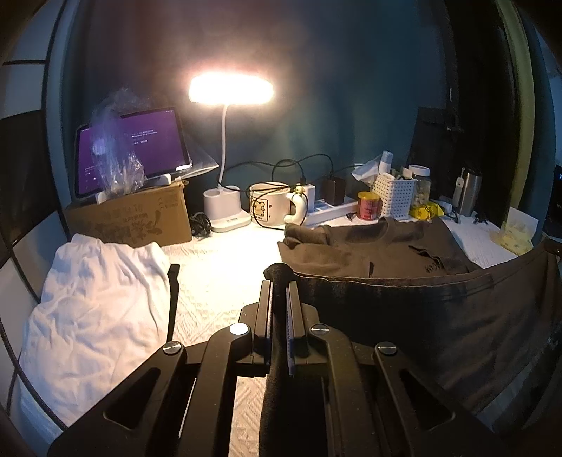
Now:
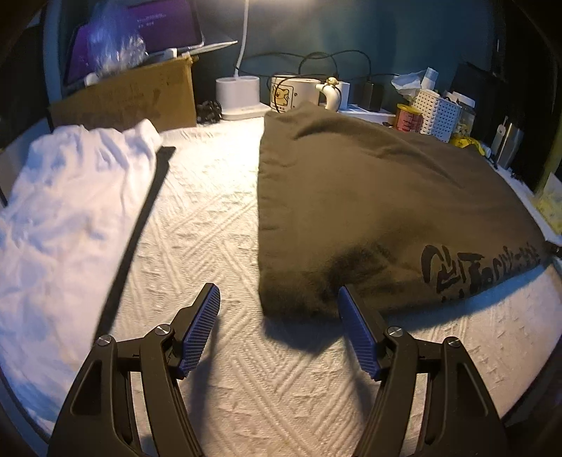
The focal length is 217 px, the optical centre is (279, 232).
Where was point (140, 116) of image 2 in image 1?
[145, 231]
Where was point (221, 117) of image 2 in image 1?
[211, 230]
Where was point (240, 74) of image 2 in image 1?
[222, 187]
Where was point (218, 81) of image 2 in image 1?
[205, 195]
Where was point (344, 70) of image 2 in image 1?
[310, 172]
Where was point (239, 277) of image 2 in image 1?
hidden
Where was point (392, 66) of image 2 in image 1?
[352, 157]
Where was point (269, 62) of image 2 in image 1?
[246, 170]
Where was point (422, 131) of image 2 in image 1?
[382, 213]
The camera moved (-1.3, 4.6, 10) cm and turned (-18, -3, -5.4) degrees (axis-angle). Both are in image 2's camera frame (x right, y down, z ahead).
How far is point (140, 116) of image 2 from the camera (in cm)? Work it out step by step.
In image 1: (145, 231)
Lens distortion: too large to triangulate
Estimated depth ≈ 25.4 cm
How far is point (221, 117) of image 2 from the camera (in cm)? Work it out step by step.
In image 1: (211, 230)
Lens distortion: too large to triangulate
Estimated depth ≈ 34.8 cm
